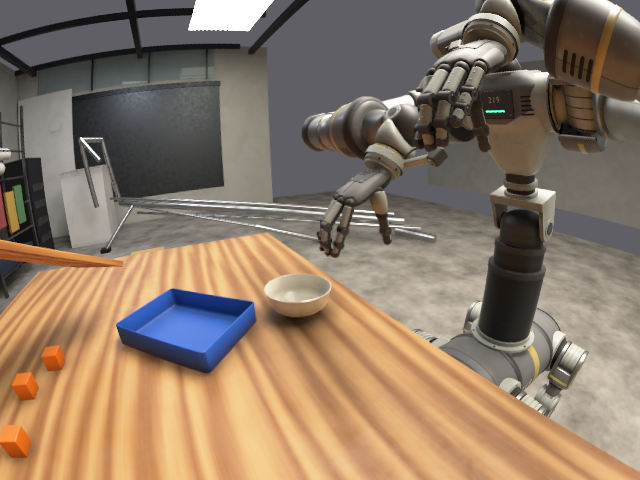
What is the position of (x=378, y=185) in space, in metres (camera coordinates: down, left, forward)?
(-0.077, -0.083, 0.436)

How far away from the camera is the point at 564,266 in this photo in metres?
2.571

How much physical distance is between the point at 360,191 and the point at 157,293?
1.937ft

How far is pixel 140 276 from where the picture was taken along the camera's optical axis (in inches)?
32.64

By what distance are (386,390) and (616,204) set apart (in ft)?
22.719

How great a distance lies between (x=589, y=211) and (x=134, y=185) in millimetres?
8989

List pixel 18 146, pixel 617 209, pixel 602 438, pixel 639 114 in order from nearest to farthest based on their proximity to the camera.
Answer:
pixel 639 114, pixel 602 438, pixel 18 146, pixel 617 209

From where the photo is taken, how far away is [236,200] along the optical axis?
614.0cm

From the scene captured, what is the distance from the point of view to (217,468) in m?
0.278

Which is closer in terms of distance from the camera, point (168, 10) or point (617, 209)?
point (168, 10)

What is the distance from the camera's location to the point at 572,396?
1058 mm

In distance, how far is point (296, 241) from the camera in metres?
3.742

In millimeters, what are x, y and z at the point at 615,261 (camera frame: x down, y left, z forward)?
(252, -3461, 2541)

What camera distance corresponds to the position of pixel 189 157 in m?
5.475

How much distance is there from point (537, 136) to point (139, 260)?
1.184 metres

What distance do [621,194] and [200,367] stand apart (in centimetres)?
712.1

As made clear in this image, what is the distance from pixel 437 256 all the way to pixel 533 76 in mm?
2774

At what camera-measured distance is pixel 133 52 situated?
431.4 centimetres

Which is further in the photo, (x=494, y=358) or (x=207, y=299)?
(x=494, y=358)

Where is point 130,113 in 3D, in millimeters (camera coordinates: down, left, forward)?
(-2310, 3460, 4726)

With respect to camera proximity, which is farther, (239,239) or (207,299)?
(239,239)

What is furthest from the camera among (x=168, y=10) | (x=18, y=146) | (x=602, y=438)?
(x=18, y=146)

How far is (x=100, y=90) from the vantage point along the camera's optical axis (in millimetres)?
4336
